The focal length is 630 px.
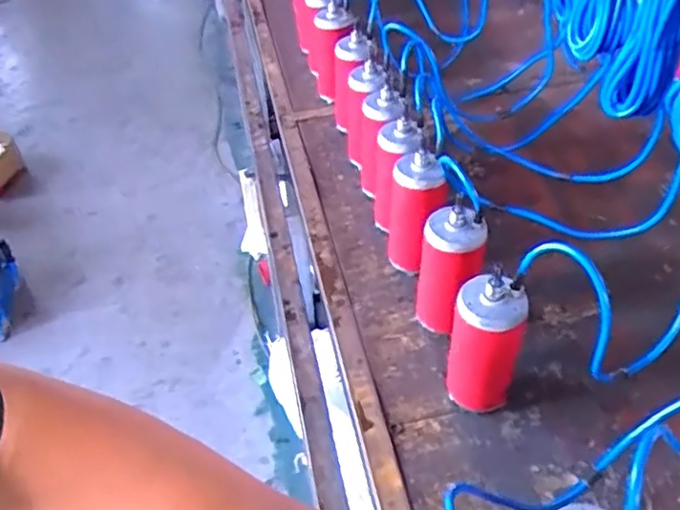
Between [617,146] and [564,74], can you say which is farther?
[617,146]

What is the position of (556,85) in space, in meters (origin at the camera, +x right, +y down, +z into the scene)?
(0.351, -0.275, 1.026)

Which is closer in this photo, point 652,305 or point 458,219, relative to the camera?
point 458,219

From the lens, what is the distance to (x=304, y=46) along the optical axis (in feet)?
4.614

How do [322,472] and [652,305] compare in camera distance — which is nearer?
[322,472]

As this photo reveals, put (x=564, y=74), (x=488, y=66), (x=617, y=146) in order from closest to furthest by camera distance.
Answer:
(x=564, y=74) → (x=617, y=146) → (x=488, y=66)

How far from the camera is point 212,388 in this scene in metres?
1.755

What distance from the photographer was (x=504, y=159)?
1053 millimetres

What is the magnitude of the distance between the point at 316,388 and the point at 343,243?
265mm

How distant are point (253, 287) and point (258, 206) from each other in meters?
0.710

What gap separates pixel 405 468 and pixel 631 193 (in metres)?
0.578

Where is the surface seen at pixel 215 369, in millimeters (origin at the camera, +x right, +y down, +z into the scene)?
(-351, 322, 1788)

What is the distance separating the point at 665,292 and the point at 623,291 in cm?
7.4

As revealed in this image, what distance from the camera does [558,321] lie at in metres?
0.873

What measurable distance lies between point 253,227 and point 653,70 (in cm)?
142.9

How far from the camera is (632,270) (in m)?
0.891

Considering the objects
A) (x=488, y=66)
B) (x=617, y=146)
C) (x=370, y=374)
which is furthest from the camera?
(x=488, y=66)

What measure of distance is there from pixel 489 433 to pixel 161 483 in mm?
455

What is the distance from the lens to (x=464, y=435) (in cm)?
74.5

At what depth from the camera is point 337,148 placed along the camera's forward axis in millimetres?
1184

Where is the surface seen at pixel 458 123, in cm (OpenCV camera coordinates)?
(21.6, -23.9, 115.1)

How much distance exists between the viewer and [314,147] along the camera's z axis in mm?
1209

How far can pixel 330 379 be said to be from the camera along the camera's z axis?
1366 mm
